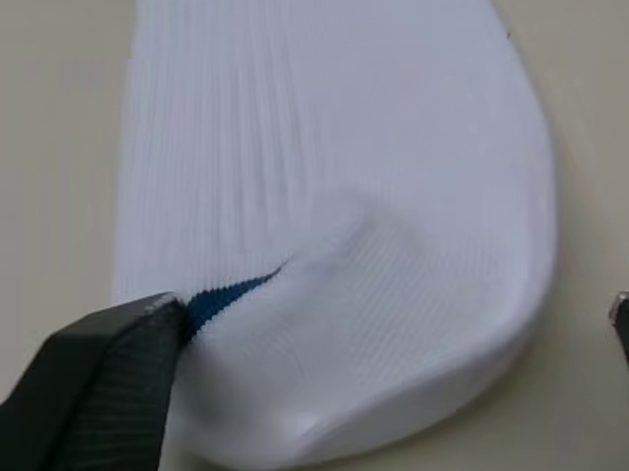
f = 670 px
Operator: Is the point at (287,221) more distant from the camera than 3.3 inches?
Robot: yes
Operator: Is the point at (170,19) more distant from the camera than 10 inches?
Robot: no
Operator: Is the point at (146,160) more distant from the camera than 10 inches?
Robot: no
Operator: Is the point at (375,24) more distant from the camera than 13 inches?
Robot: no
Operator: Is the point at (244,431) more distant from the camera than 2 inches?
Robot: yes
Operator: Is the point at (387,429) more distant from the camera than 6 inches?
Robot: no
